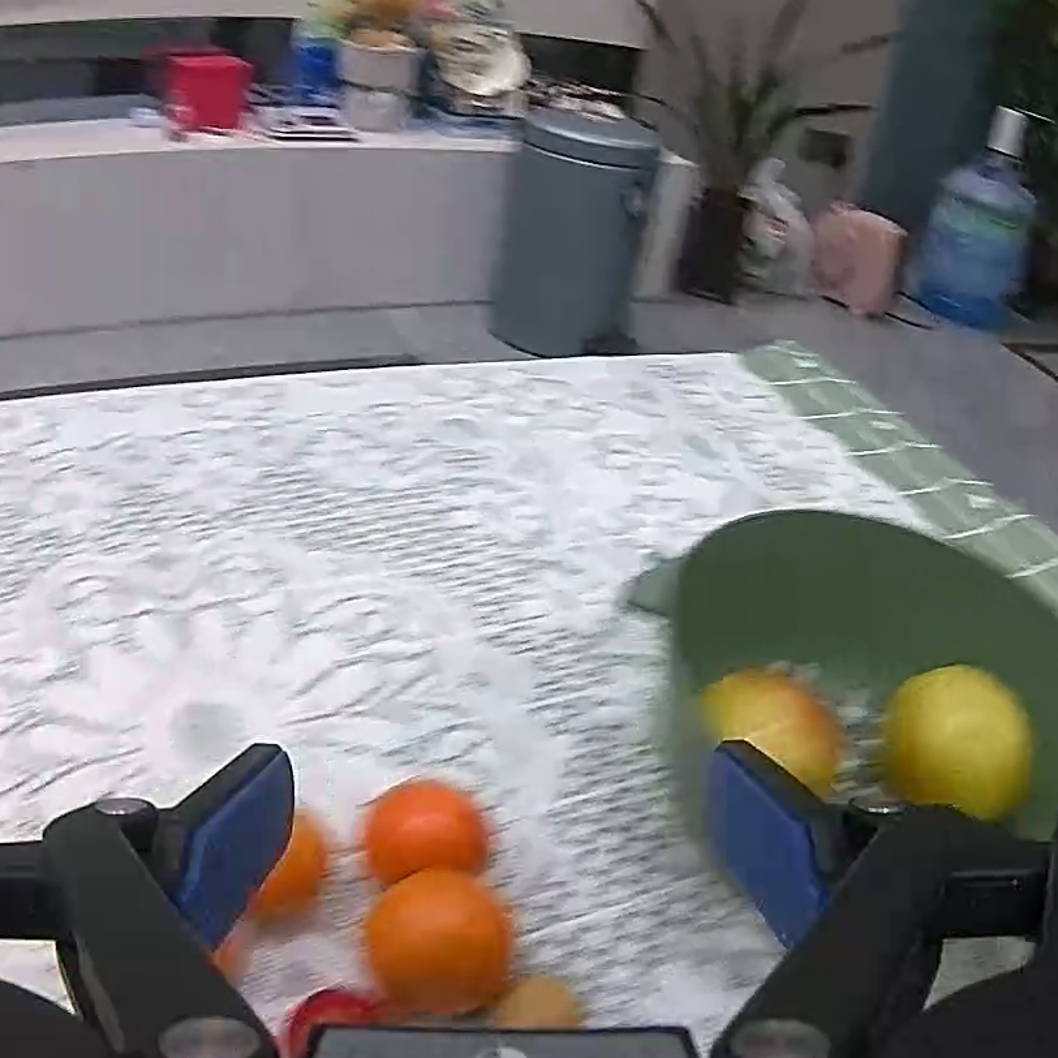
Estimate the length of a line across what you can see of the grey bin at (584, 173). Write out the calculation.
Physical size: about 23.5 cm
Edges: (505, 223), (639, 248)
Apparent size = sqrt((639 - 505)^2 + (248 - 223)^2) = 136 px
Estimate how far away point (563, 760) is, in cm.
37.8
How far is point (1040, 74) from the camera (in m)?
2.166
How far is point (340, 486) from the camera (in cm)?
51.2
